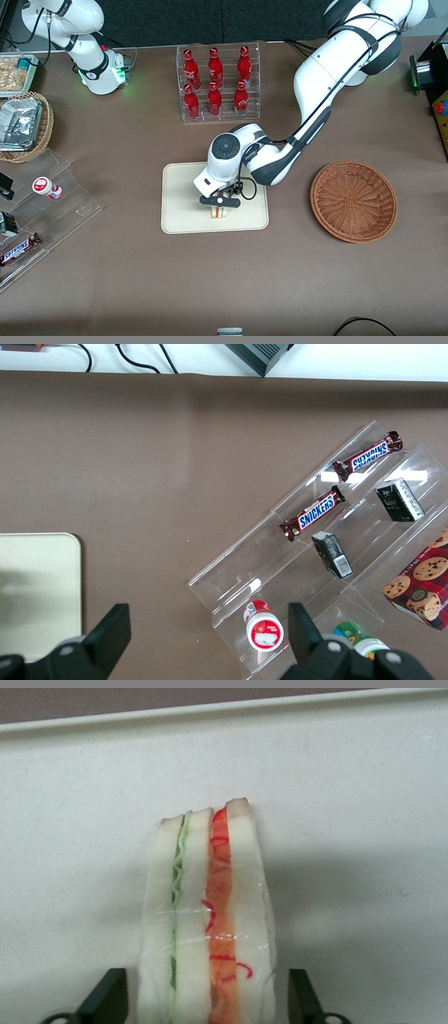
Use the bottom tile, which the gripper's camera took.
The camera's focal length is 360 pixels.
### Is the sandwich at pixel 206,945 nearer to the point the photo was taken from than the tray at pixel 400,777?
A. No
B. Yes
B

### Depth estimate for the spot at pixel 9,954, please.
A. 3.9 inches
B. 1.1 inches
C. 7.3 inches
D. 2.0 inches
C

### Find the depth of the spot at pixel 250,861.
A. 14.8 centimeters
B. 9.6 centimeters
A

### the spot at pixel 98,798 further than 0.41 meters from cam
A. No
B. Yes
A

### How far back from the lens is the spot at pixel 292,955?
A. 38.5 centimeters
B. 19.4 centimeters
B

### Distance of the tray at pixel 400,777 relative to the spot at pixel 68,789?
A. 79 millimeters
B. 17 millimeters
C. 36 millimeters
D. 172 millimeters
D

